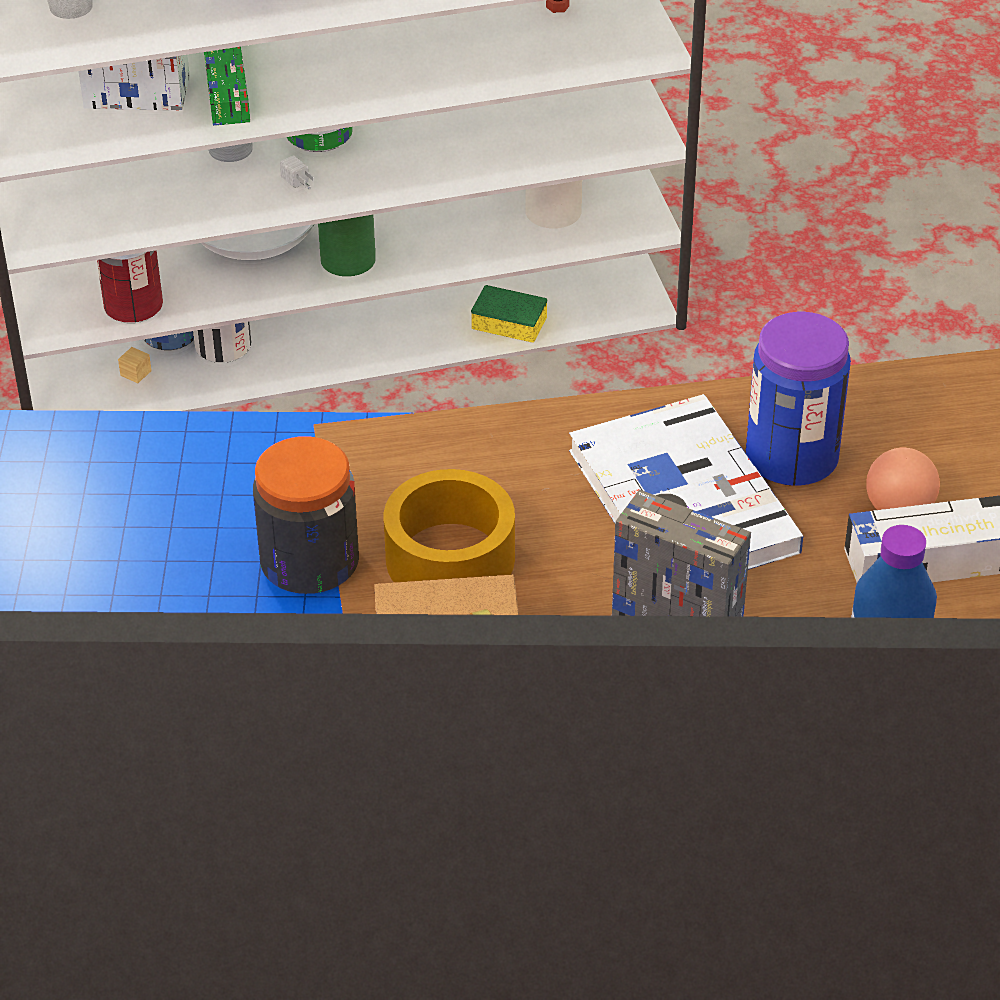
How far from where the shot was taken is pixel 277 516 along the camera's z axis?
1875mm

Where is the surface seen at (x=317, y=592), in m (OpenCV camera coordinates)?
(-0.139, 0.070, 1.926)

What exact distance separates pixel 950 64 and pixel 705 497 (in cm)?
199.4

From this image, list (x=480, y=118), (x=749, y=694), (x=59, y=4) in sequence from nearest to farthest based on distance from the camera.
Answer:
(x=749, y=694), (x=59, y=4), (x=480, y=118)

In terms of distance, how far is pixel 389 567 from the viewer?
1940 millimetres

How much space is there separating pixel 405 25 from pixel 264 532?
1388 mm

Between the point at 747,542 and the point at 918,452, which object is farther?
the point at 918,452

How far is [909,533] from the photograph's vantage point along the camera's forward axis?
1730mm

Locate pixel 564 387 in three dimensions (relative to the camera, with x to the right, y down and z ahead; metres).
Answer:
(0.084, -0.146, 3.281)

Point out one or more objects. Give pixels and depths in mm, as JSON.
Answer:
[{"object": "ball", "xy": [902, 479], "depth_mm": 1948}]

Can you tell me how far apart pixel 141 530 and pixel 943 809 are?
2.788 feet

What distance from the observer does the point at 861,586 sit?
69.18 inches

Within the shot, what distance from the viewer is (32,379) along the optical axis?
10.784 feet

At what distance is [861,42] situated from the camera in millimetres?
3834

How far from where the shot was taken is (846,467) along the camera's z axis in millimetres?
2031

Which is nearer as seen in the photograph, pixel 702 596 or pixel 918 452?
pixel 702 596

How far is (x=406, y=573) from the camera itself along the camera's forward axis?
1917mm

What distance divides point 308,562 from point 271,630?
0.659m
